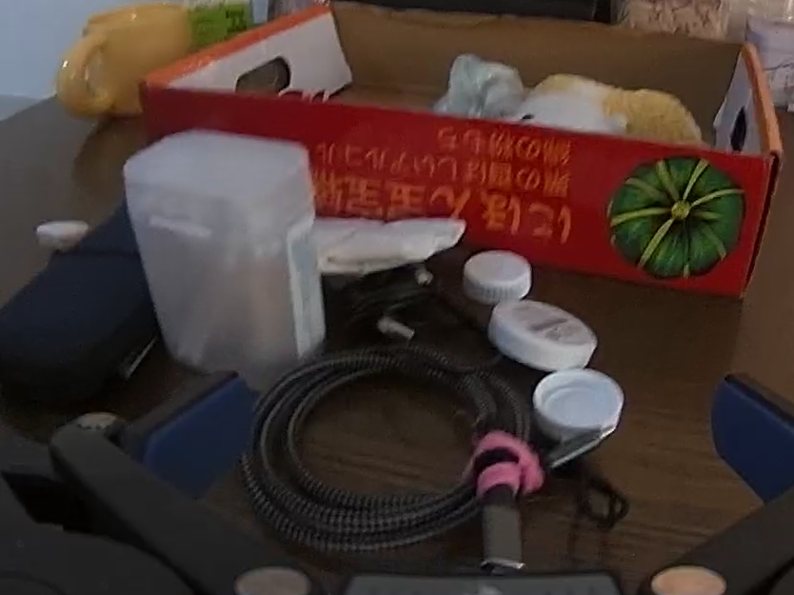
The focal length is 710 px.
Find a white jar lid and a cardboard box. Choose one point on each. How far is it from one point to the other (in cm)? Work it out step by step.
White jar lid: pixel (493, 274), depth ≈ 31.3 cm
Cardboard box: pixel (346, 81), depth ≈ 57.5 cm
Gap in the image plane ≈ 18.1 cm
Depth gap = 57.5 - 31.3 = 26.2 cm
Distance = √(gap in the image plane² + depth gap²) = √(18.1² + 26.2²) = 31.8 cm
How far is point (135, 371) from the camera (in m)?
0.26
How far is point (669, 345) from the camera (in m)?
0.29
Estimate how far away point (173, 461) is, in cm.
9.6
